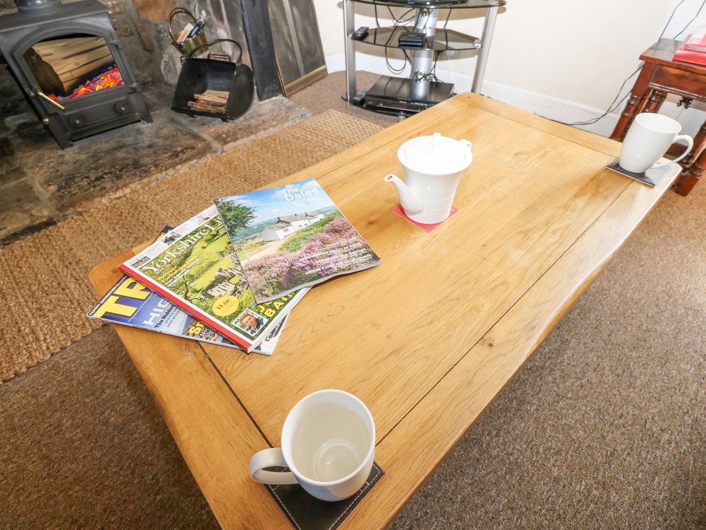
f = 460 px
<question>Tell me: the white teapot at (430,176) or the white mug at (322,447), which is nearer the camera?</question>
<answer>The white mug is nearer the lens.</answer>
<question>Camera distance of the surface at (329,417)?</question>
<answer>About 48 centimetres from the camera.</answer>
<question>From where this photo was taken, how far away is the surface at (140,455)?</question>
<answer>The camera is 82 centimetres from the surface at (140,455).</answer>
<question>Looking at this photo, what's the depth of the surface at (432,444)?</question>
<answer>Roughly 49 centimetres.</answer>
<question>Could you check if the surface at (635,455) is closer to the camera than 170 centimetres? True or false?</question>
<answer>true</answer>
